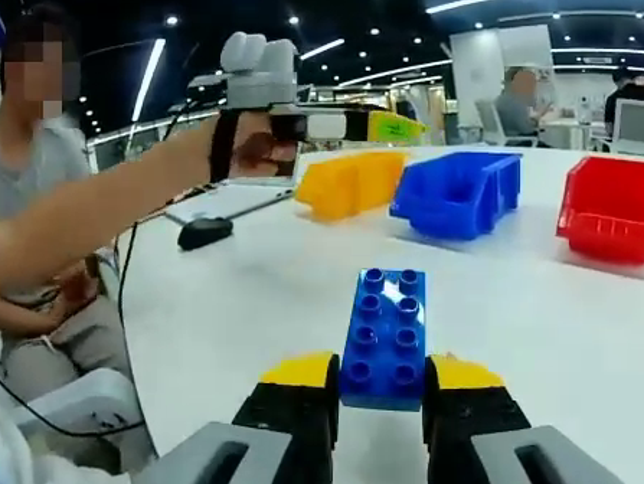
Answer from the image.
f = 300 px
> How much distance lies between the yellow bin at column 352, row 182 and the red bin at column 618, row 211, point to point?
0.4 metres
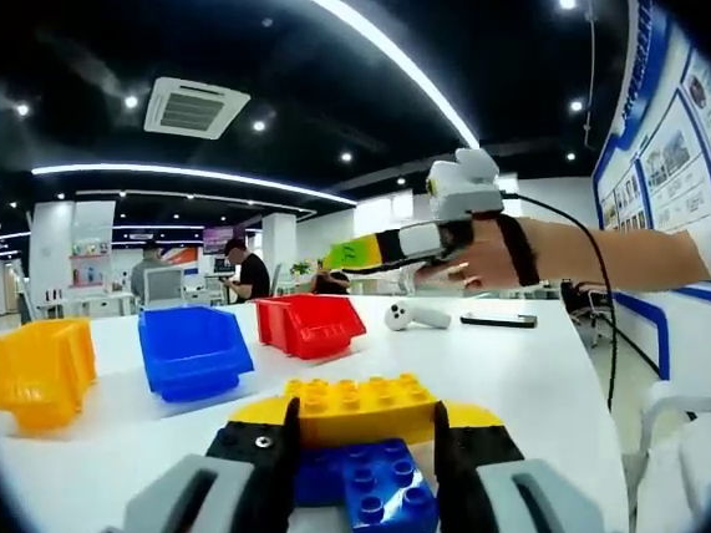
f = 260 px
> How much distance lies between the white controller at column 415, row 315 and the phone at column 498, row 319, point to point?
0.2 metres
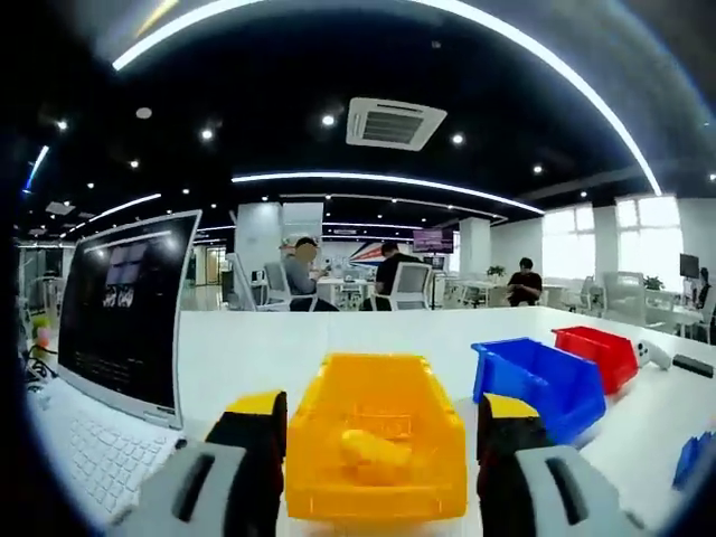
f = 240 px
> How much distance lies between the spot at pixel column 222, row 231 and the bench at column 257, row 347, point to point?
4.7 metres
